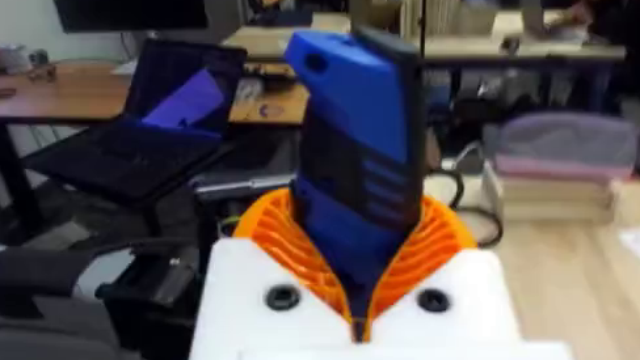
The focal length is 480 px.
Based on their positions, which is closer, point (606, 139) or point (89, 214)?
point (606, 139)

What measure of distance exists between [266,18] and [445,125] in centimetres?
126.0

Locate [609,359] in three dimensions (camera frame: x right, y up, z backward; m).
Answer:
(0.323, -0.201, -0.524)

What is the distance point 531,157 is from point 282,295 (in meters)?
0.721

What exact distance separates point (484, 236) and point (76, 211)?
2072mm

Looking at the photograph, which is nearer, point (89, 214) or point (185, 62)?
point (185, 62)

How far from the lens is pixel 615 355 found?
529 millimetres

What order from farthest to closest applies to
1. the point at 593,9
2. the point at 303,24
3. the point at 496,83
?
1. the point at 496,83
2. the point at 303,24
3. the point at 593,9

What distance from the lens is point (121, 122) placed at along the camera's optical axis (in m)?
1.096

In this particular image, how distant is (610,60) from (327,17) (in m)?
1.645

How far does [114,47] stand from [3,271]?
265.9cm

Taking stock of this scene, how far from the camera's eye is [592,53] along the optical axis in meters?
2.076

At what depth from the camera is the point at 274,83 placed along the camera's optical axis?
1655 mm

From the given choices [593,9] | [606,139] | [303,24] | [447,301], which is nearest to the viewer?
[447,301]

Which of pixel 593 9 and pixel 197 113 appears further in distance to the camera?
pixel 593 9

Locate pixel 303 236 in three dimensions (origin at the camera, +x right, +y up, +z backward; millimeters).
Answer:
(-6, -20, -168)

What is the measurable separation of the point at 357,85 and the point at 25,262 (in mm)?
354

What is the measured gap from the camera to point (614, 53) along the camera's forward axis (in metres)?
2.076

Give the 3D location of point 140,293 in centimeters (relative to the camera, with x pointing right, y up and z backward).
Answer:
(-12.8, -8.2, -35.3)

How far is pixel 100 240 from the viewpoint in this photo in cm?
208.6

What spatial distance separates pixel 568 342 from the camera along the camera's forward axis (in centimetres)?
54.8

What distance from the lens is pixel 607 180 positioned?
0.756m

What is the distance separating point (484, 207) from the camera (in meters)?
0.800
